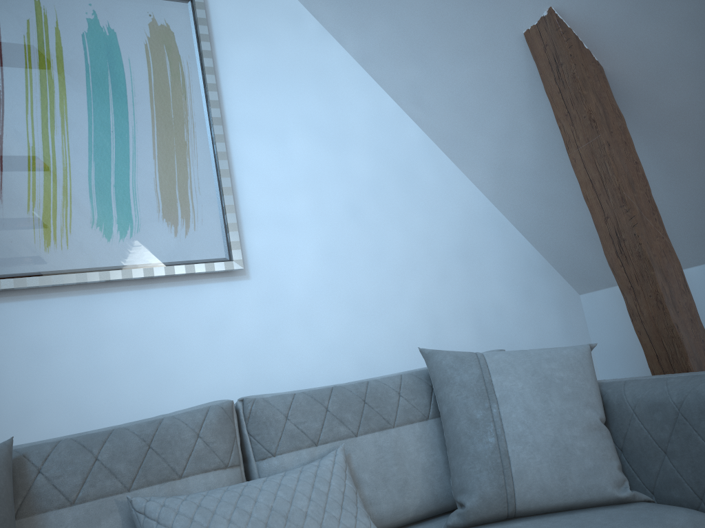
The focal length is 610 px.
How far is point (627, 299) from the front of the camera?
2110 millimetres

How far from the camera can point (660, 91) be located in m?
2.08

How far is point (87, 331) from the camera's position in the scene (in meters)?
2.05

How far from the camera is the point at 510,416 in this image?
160cm

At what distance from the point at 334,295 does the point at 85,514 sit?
1.33 m

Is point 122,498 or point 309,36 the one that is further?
point 309,36

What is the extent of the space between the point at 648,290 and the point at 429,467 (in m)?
0.97

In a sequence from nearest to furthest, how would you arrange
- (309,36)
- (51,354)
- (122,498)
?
(122,498)
(51,354)
(309,36)

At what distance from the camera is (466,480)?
156 cm

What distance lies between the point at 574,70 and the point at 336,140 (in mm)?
1020

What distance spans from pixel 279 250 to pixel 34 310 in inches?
35.0

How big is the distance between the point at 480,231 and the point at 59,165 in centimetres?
181

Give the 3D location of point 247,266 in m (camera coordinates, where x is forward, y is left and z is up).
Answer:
(2.35, 0.40, -0.01)

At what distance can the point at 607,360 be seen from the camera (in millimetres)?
2967

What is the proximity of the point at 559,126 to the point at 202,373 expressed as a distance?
5.09 ft

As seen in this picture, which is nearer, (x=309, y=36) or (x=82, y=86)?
(x=82, y=86)

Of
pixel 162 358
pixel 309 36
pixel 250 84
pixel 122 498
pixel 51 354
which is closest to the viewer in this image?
pixel 122 498

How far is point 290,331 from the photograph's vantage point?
2363 mm

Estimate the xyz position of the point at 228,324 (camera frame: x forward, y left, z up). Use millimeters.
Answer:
(2263, 458, -223)

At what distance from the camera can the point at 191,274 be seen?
2.24 m

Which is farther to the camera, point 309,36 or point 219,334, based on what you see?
point 309,36

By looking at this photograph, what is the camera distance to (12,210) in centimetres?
200

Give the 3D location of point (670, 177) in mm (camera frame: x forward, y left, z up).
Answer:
(2302, -1201, 326)
